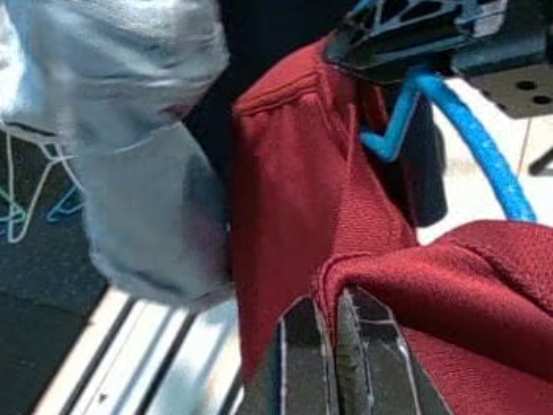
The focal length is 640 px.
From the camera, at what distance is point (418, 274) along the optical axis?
0.355ft

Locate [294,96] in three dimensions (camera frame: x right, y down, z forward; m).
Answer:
(0.008, -0.049, 0.283)

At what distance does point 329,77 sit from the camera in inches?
10.27

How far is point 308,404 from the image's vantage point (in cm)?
7.4

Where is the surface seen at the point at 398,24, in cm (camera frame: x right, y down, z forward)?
(4.0, -6.0, 21.0)

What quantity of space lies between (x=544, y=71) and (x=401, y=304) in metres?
0.101

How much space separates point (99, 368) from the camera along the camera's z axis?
105.1 centimetres

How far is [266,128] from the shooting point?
305 mm

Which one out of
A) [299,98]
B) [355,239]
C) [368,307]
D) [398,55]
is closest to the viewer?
[368,307]

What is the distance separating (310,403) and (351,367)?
0.011 metres

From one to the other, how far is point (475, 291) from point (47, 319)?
114.3 cm

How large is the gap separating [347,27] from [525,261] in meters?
0.134

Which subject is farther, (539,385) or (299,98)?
(299,98)

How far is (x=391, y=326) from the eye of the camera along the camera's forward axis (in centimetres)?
8.7

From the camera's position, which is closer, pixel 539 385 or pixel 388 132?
pixel 539 385

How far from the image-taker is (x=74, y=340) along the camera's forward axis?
1.103 m

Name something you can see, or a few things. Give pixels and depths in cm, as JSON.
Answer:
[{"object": "red garment", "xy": [456, 310], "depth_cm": 10.8}]

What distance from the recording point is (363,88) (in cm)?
24.6
